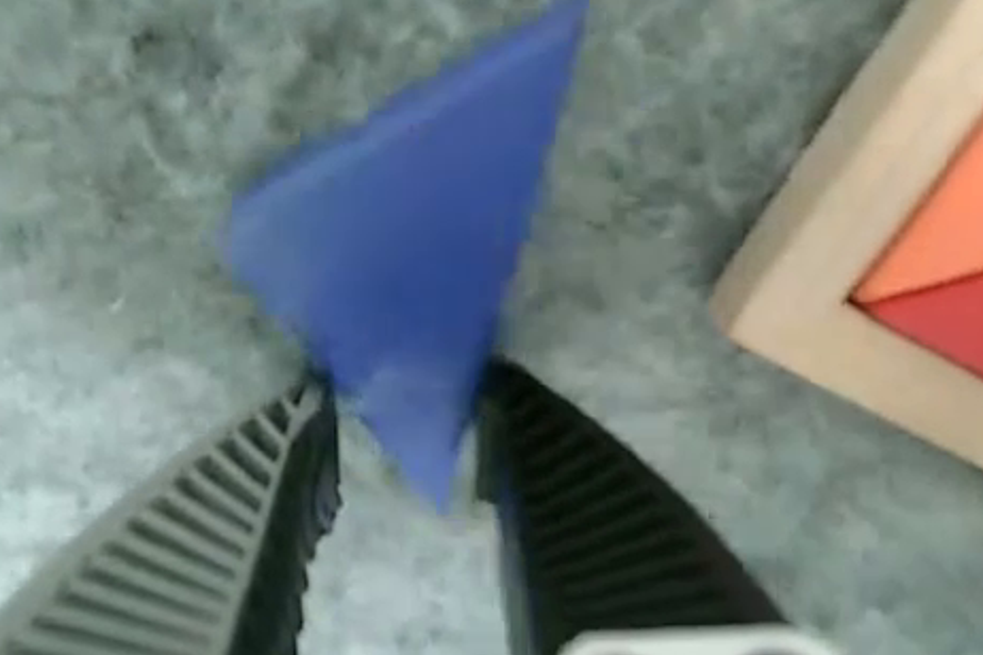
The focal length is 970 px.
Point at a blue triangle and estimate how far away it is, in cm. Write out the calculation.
Position in the image: (381, 239)
Opposite edges: (271, 177), (518, 249)
Size in pixels = √((518 - 271)² + (249 - 177)²) = 257 px
Real size ≈ 2.8 cm
Depth = focal length × real size / size in pixels = 970 × 2.8 / 257 = 10.6 cm
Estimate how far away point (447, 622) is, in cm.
13.8
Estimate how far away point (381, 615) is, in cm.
13.7
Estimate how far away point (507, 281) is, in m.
0.11
